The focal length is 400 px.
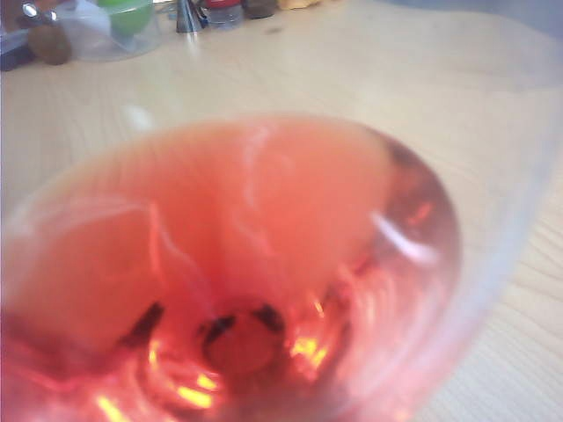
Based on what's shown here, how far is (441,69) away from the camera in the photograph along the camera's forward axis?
1.636 feet

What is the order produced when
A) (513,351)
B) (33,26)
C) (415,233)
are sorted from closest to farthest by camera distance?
(513,351) < (415,233) < (33,26)

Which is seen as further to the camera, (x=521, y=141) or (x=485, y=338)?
(x=521, y=141)

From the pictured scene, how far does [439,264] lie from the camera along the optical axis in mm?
234

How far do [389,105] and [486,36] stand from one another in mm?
285

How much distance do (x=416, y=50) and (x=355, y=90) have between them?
0.17 m

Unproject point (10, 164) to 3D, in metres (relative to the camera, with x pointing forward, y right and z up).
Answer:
(0.399, -0.275, 0.045)

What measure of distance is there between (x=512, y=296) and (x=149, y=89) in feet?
1.65

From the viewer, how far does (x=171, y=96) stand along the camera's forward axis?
52.1cm

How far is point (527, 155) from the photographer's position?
0.32 m

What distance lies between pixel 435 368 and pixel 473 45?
20.49 inches

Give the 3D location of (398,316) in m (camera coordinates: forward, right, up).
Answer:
(0.208, 0.058, -0.055)

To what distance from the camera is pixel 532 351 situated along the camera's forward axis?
0.607 feet

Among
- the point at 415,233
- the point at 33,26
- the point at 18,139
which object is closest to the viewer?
the point at 415,233

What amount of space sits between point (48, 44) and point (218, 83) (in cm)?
38.0

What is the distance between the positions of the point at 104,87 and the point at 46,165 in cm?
23.6

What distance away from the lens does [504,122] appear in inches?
14.49

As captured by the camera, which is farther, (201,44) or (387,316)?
(201,44)

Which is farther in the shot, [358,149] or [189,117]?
[189,117]

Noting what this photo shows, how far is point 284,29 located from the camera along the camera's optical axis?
75.9cm

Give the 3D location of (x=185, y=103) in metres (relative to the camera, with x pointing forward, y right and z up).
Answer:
(0.494, -0.125, 0.131)

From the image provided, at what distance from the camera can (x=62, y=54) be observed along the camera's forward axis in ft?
2.32

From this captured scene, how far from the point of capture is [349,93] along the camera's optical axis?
1.523 feet
